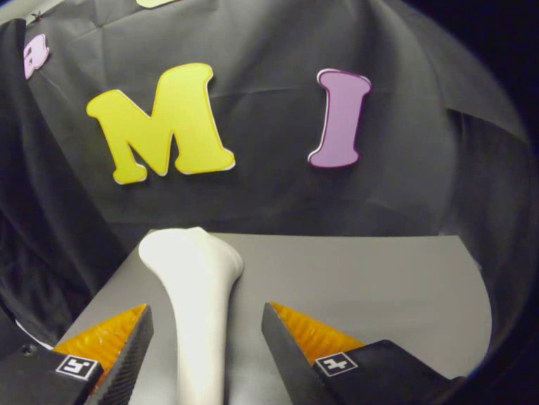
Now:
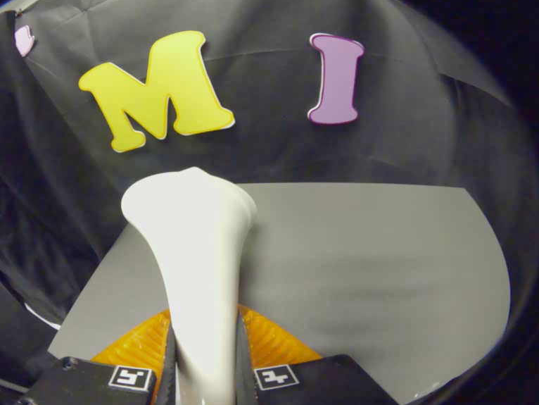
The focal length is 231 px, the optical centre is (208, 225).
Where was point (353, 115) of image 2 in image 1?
[354, 157]
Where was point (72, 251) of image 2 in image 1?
[66, 284]
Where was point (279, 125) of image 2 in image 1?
[279, 167]
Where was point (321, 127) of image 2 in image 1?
[320, 170]
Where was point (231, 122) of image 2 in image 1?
[231, 164]
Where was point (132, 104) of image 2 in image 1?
[136, 137]
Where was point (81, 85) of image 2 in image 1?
[89, 111]
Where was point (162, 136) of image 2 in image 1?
[163, 172]
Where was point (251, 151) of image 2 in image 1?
[250, 191]
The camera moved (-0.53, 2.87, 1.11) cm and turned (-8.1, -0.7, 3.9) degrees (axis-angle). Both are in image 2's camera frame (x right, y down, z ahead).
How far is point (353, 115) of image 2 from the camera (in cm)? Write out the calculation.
In image 1: (354, 157)
Lens distortion: too large to triangulate
Depth by eye ≈ 45.9 cm
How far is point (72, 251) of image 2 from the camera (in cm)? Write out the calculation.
In image 1: (66, 284)
Lens distortion: too large to triangulate
Depth by eye ≈ 25.4 cm
